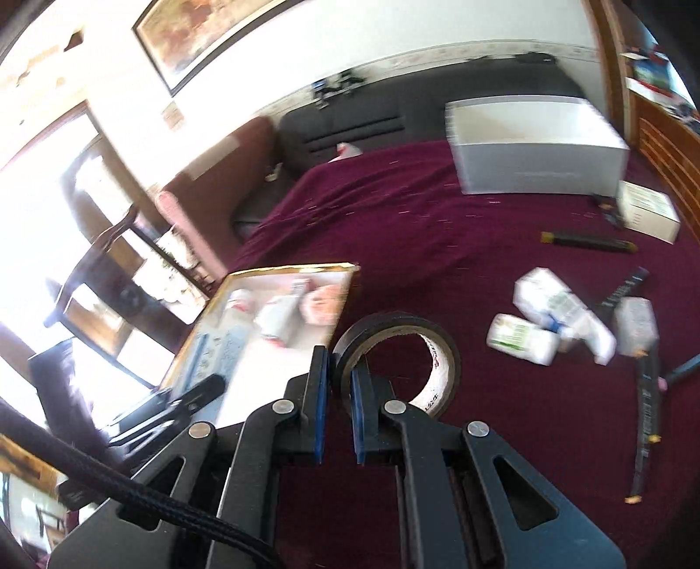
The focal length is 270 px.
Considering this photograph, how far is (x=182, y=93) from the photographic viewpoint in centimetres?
152.2

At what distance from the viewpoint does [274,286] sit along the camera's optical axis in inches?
14.95

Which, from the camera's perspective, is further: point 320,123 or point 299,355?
point 320,123

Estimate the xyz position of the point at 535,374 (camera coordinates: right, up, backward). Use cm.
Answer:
(17.6, -7.6, -18.1)

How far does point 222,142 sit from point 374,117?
0.882m

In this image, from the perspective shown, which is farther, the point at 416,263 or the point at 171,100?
the point at 171,100

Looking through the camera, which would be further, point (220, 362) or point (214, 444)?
point (220, 362)

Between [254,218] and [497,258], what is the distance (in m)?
1.262

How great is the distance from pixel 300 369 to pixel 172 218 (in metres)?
1.320

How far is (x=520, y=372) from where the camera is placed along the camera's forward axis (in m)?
0.190

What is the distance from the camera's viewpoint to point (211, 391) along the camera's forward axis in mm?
185

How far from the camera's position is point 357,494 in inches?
7.11

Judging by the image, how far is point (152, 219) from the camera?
265.1 centimetres

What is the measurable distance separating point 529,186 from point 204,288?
89.9 cm

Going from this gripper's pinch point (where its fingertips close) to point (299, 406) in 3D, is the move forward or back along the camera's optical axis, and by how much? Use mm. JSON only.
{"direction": "back", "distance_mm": 48}

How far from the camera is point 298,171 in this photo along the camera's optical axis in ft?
5.085

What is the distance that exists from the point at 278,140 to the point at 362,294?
1.574 m

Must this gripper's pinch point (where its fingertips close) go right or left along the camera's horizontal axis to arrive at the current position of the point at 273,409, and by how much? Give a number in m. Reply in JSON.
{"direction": "left", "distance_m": 0.020}

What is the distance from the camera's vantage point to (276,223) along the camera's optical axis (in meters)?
0.547

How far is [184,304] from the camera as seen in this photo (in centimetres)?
193.9

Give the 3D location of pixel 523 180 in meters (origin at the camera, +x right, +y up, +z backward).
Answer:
(0.275, 0.159, -0.302)

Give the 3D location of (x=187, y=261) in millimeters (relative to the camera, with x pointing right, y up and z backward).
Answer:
(-890, 161, -1443)

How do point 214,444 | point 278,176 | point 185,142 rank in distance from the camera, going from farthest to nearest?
point 185,142, point 278,176, point 214,444

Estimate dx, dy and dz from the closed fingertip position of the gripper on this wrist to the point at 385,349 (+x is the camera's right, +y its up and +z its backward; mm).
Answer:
(49, -27, -140)

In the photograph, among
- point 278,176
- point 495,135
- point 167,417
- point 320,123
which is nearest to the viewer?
point 167,417

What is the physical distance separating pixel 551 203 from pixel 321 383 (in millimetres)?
408

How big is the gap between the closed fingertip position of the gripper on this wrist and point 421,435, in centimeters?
6.9
